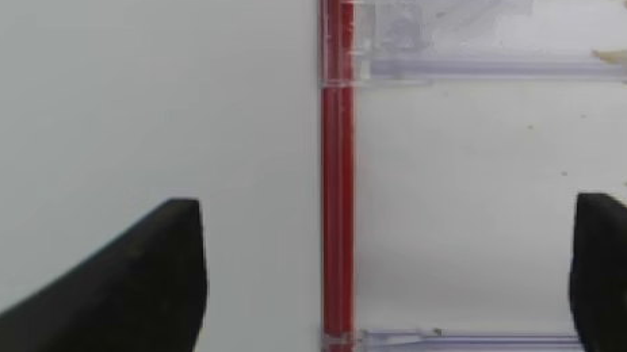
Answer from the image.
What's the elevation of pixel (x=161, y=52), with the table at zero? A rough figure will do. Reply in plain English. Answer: Pixel (x=161, y=52) is 0 cm above the table.
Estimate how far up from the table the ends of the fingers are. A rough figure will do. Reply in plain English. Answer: To bring its tips level with the table, the hand must descend 10 cm.
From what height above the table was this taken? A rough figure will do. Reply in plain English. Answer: The lens's height over the table is 21 cm.
